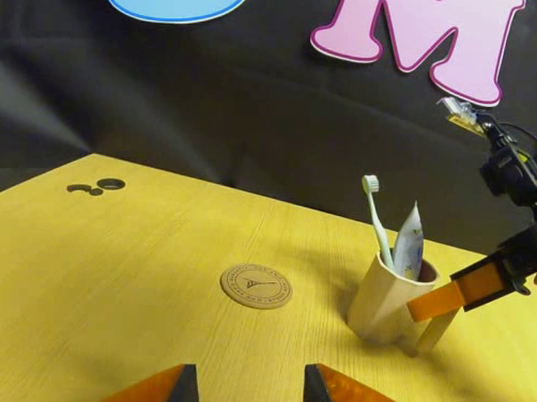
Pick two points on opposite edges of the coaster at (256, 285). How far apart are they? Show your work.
Real size ≈ 9.4 cm
Opposite edges: (221, 279), (292, 293)
Size in the image = √((292 − 221)² + (293 − 279)²) = 72 px
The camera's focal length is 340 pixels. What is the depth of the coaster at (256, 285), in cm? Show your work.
Depth = focal length × real size ÷ size in the image = 340 × 9.4 ÷ 72 = 44.4 cm
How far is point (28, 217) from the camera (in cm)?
43.6
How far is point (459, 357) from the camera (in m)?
0.347
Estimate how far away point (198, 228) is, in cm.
54.3
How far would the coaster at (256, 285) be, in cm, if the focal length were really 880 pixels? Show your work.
Depth = focal length × real size ÷ size in the image = 880 × 9.4 ÷ 72 = 114.9 cm
